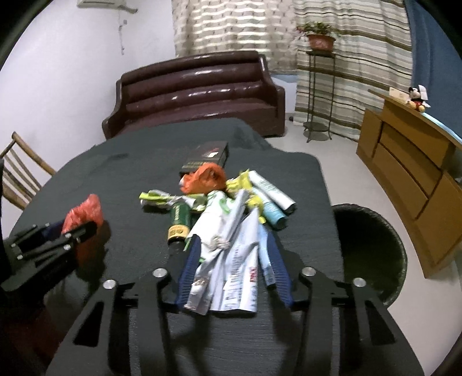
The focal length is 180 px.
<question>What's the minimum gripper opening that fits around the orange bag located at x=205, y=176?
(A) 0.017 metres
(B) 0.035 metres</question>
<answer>B</answer>
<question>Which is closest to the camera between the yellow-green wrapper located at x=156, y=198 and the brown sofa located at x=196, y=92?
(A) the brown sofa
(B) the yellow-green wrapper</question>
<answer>B</answer>
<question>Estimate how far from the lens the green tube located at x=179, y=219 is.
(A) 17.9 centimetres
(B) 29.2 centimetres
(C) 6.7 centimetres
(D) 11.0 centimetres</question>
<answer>A</answer>
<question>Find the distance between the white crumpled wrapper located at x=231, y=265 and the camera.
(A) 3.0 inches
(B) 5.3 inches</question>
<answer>B</answer>
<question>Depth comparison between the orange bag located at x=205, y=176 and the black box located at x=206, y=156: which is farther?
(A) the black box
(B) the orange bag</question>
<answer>A</answer>
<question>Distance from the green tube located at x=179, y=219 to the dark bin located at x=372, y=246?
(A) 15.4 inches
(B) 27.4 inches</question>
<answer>A</answer>
